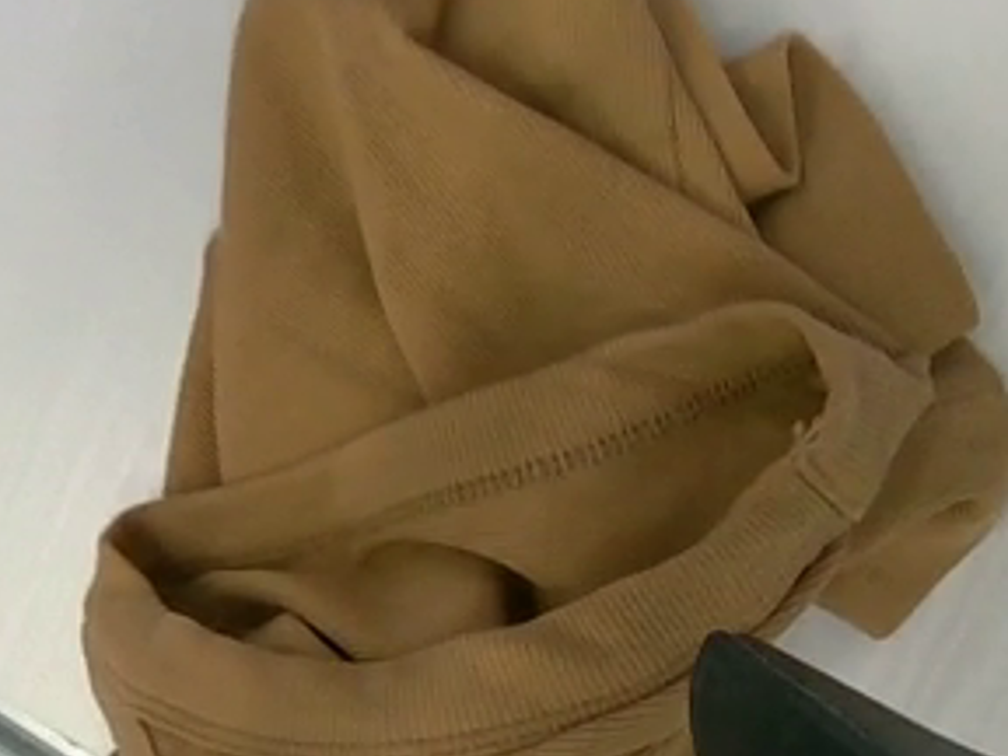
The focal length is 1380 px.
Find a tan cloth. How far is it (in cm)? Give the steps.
Location: (586, 372)
Edge pixels: (203, 289), (1001, 500)
Size in the image = sqrt((1001 - 203)**2 + (500 - 289)**2) = 825 px
True size ~ 18.4 cm
Depth = focal length * true size / size in the image = 1380 * 18.4 / 825 = 30.8 cm
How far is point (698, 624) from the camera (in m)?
0.255
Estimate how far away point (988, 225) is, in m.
0.292
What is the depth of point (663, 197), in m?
0.283
